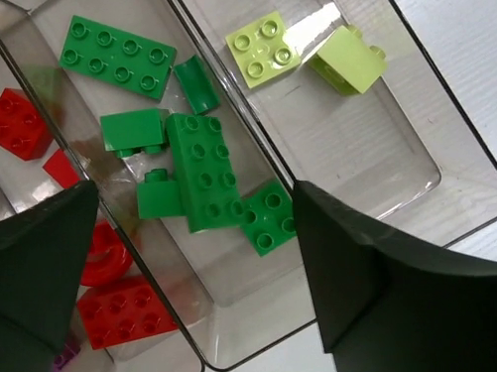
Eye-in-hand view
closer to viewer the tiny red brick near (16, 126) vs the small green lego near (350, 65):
small green lego
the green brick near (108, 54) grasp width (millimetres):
30
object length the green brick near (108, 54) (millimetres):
64
